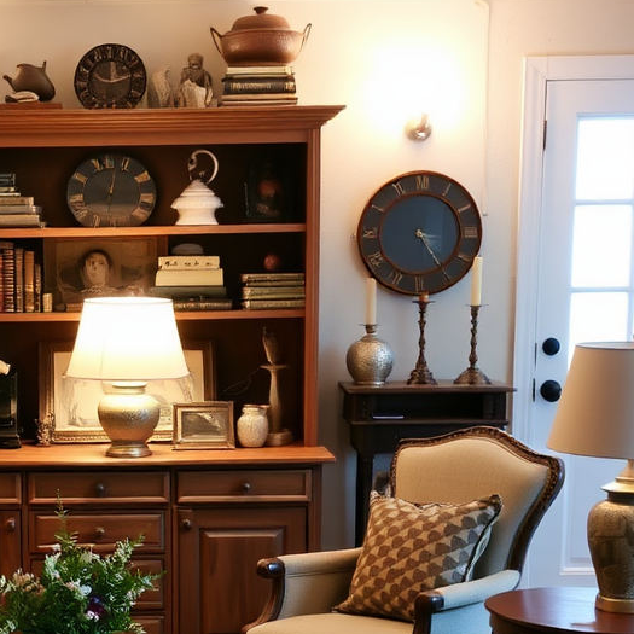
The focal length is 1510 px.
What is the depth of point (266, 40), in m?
5.336
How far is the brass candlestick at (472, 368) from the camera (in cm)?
562.9
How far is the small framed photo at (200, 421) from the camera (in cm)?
555.9
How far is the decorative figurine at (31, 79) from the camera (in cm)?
544.1
